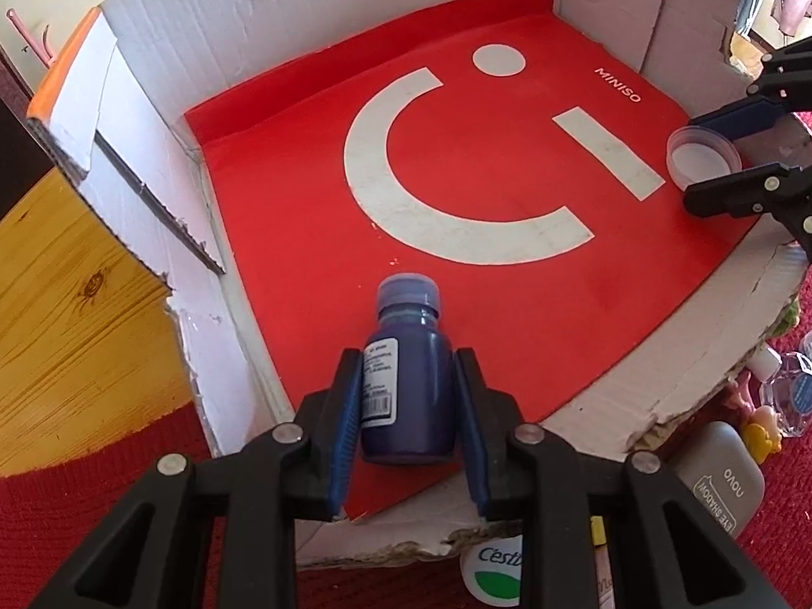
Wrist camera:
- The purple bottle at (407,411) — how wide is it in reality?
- My estimate is 24 millimeters.
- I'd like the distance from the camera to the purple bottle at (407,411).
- Depth: 93 millimeters.
